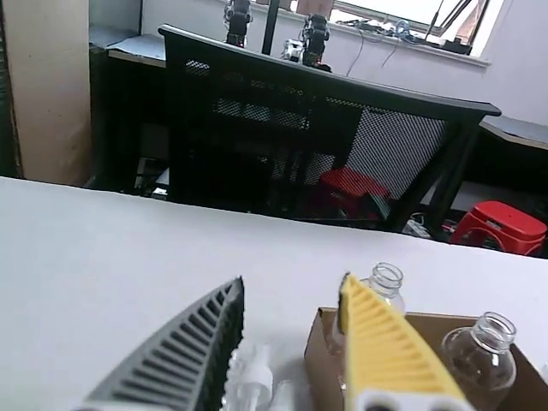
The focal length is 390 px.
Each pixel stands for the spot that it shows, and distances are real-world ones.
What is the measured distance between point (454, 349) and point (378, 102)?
360 mm

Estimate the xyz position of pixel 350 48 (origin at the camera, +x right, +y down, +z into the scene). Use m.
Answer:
(0.379, -0.795, 1.955)

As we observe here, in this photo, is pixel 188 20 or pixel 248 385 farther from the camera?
pixel 188 20

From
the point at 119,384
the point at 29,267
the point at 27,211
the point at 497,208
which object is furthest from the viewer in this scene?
the point at 497,208

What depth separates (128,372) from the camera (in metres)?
0.08

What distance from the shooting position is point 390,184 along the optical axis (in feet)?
2.16

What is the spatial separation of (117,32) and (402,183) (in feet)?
4.41

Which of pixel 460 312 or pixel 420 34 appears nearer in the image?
pixel 460 312

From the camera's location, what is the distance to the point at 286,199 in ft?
2.20

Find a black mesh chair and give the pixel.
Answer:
(325, 138)

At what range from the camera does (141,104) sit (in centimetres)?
178.2

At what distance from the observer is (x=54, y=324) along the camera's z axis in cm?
28.8

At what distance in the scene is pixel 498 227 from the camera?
1.56m

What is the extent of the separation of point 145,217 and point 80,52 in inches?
38.25

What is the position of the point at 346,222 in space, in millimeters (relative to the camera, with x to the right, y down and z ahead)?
(131, 31, 714)

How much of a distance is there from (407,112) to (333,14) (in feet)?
5.79

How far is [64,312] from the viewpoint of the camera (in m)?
0.30

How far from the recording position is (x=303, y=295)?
378 millimetres
